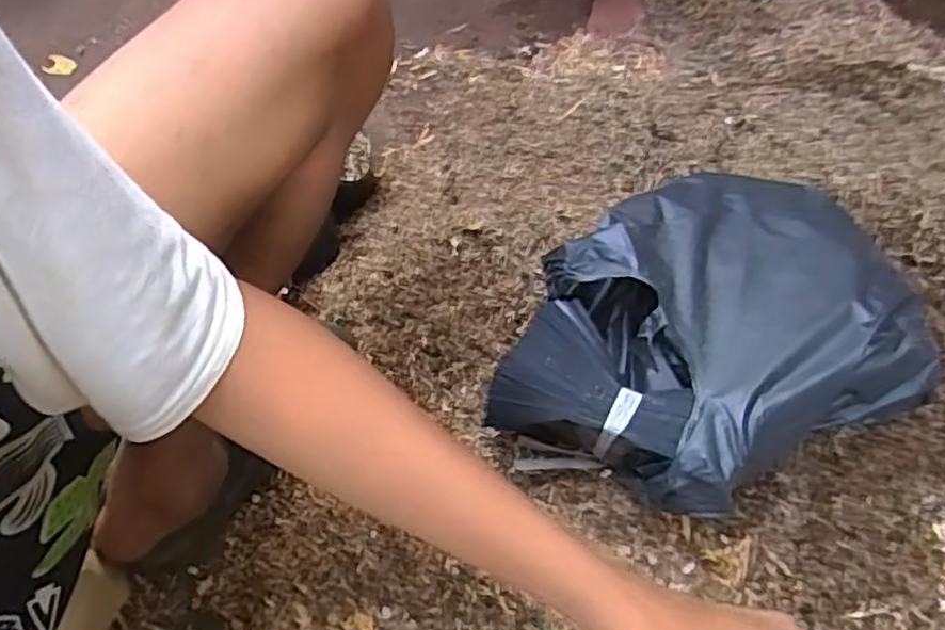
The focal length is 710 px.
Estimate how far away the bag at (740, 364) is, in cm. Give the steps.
Edge pixels: (492, 375), (938, 375)
Physical size ≈ 30.9 cm
Size in the image = 938 − 492 = 446 px
Distance = focal length × physical size / size in the image = 710 × 30.9 / 446 = 49.2 cm
